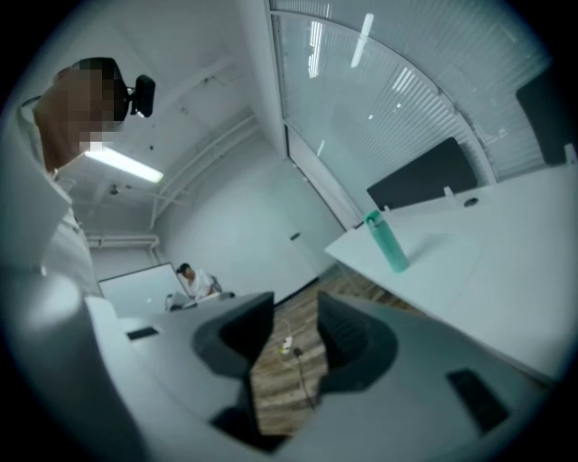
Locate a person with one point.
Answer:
(191, 281)

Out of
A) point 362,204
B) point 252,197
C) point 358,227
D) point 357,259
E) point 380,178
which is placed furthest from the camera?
point 252,197

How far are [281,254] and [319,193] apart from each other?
1.430 m

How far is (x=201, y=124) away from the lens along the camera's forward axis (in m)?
1.957

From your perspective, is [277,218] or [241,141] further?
[241,141]

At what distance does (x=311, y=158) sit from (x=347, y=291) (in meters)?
2.498

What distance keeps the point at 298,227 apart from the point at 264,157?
5.770 feet

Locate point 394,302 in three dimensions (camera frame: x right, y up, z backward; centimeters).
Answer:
(103.1, -74.8, -105.2)

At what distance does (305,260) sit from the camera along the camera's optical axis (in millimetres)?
2662

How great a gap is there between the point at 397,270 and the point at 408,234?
10.75 inches

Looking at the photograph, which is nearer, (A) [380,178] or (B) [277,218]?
(A) [380,178]

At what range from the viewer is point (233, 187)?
2.802 metres

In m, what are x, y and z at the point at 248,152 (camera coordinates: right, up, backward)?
(-0.963, 1.730, -2.823)

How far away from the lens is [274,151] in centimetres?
280.1

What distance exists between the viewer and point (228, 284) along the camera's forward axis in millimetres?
2724

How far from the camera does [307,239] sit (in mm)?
2539

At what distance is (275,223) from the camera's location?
2.717m

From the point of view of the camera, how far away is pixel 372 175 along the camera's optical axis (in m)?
0.957

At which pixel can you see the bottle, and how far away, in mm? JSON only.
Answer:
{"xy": [386, 239], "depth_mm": 378}
